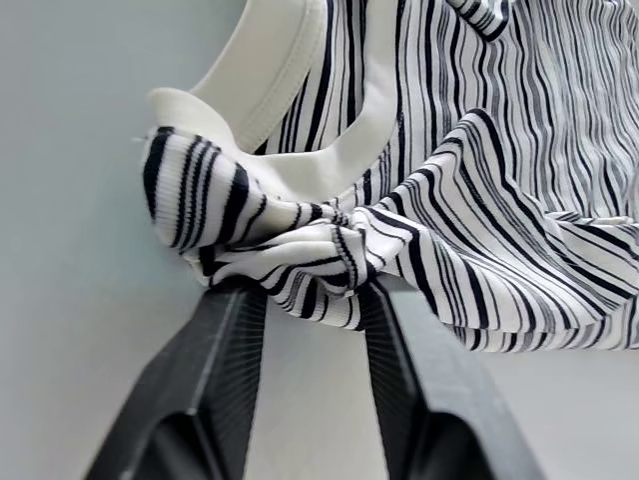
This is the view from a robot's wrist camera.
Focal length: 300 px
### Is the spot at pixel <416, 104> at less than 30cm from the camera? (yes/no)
yes

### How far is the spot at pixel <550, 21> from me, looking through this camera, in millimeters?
Somewhere near 195mm.

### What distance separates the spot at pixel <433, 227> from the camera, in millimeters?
The depth is 131mm.

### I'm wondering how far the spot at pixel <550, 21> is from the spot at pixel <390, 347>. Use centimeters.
About 25.7cm apart.

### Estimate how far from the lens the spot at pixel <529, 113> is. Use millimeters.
Depth: 169mm.

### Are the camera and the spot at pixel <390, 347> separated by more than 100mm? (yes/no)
no

